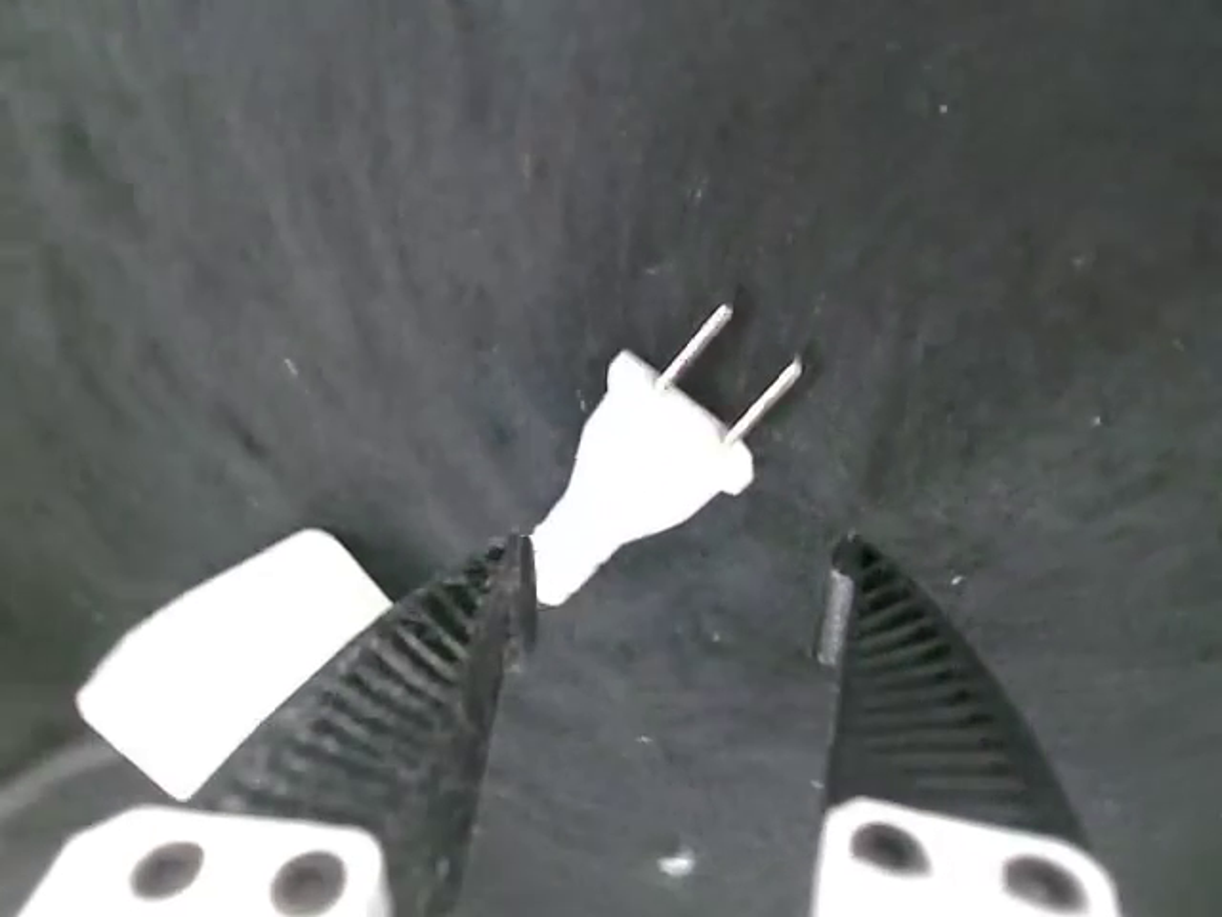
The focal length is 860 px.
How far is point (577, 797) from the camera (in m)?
0.165
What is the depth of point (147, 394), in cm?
13.4
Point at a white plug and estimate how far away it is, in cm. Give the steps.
Position in the image: (655, 457)
Endpoints: (582, 430), (717, 492)
Apparent size = sqrt((717 - 582)^2 + (492 - 430)^2) = 149 px
True size: about 2.3 cm
Distance from the camera = focal length * true size / apparent size = 860 * 2.3 / 149 = 13.3 cm
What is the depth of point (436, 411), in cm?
13.1
